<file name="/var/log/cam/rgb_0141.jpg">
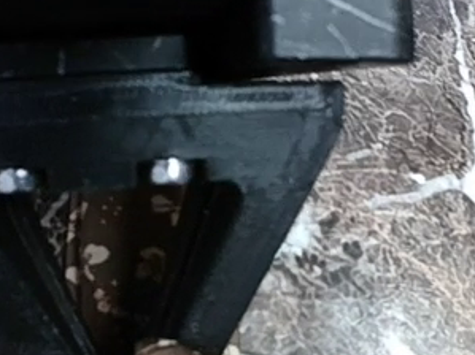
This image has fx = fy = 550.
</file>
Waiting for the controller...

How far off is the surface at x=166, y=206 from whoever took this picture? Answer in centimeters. 13.1
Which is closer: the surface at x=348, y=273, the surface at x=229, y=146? surface at x=229, y=146
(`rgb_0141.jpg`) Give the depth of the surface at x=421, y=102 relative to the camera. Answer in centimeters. 18.2
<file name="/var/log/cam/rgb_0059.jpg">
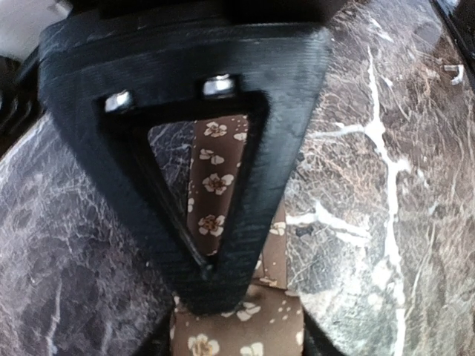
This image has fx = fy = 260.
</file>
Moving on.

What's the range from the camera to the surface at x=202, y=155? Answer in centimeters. 12.5
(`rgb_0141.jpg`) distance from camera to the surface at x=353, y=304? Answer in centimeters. 13.6
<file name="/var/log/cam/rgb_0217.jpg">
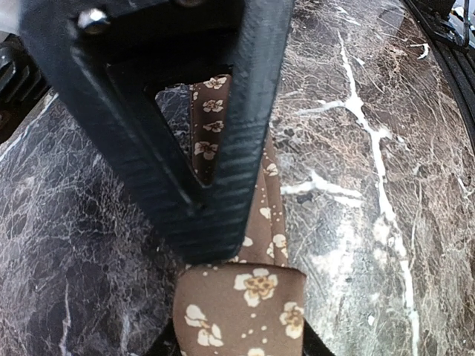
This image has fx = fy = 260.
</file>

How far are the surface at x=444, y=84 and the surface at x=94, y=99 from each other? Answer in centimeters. 27.0
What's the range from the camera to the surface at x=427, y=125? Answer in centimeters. 14.5
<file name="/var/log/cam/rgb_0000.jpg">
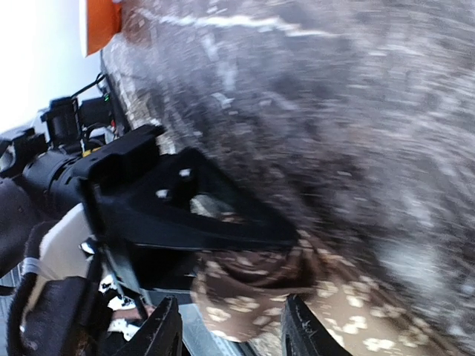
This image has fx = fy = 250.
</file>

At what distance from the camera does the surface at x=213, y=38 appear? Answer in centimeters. 13.6
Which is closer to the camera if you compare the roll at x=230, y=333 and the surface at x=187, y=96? roll at x=230, y=333
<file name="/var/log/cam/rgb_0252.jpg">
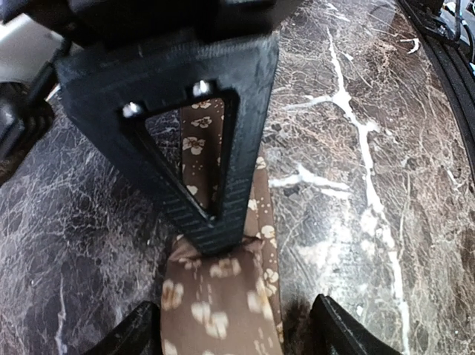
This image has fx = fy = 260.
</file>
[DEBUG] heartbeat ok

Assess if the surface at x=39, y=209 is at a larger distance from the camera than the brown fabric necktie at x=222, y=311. yes
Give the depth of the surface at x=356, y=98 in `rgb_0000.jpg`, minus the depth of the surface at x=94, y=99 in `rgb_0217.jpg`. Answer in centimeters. 3.4
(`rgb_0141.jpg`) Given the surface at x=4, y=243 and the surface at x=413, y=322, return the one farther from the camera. surface at x=413, y=322
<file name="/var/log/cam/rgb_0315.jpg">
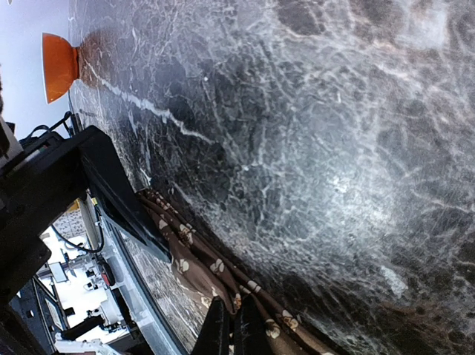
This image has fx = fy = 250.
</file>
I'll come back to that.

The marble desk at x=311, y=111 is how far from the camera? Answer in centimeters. 5.3
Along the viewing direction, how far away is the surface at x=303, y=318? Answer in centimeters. 7.3
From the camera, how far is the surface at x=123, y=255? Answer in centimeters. 34.0
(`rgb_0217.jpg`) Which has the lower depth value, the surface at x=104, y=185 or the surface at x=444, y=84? surface at x=104, y=185
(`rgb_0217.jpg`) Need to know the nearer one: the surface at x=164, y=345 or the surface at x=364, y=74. surface at x=164, y=345
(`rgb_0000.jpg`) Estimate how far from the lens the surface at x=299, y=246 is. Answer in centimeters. 11.8
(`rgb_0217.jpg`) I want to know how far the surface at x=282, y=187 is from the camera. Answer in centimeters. 12.3
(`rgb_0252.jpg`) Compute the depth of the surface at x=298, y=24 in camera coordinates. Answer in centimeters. 19.9
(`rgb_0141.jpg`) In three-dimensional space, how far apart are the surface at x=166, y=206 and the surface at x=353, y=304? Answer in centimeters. 5.4
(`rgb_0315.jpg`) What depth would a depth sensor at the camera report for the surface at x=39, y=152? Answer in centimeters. 11.0
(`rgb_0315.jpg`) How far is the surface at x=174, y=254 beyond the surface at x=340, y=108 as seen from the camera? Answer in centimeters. 6.1
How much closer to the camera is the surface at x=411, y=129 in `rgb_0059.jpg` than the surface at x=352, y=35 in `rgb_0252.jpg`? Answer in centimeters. 5.9
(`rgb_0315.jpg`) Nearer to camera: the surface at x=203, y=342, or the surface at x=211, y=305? surface at x=203, y=342
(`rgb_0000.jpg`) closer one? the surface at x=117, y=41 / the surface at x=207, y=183 surface at x=207, y=183
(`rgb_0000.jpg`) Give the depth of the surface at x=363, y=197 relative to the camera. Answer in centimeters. 8.7
